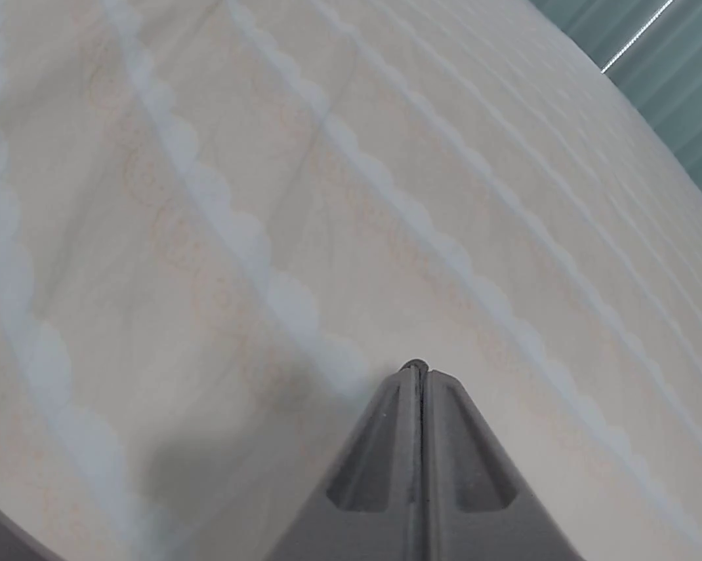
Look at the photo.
Comparing how far pixel (x=174, y=141) and pixel (x=565, y=157) are from the camera, the farther is pixel (x=565, y=157).
Of the pair pixel (x=137, y=315) and pixel (x=277, y=237), the one farther out is pixel (x=277, y=237).
The camera is separated from pixel (x=457, y=210) by 17.5 cm.
The depth of pixel (x=174, y=257) is 11.4 cm.
From the lens, pixel (x=319, y=274) is about 13.2 cm away.
Pixel (x=565, y=157) lies at a distance from pixel (x=277, y=237) of about 28.4 cm.
The distance from pixel (x=174, y=257) to pixel (x=137, y=315) is 2.3 cm.
